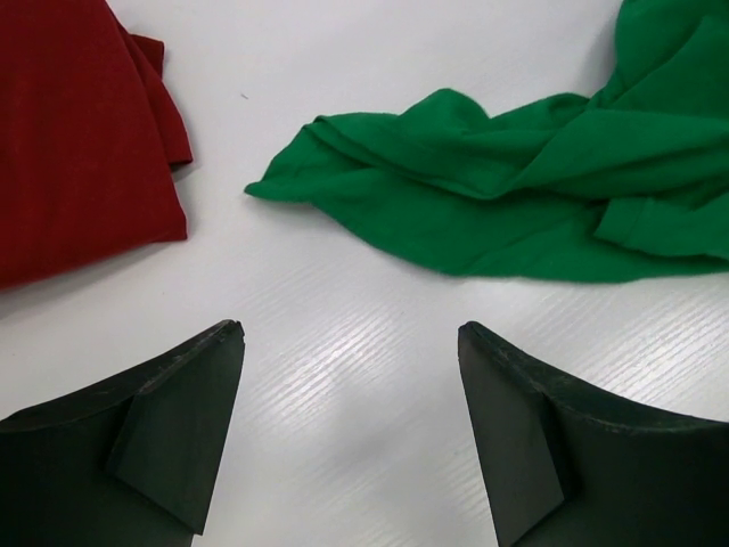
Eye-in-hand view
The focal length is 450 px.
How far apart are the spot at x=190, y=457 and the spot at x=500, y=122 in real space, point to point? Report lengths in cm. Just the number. 28.4
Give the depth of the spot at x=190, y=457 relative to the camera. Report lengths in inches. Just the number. 4.1
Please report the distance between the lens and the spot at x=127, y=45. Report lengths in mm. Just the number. 305
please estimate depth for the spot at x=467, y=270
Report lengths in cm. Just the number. 29.2
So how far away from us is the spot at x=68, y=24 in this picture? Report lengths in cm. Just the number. 28.9
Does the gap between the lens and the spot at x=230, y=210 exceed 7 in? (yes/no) yes
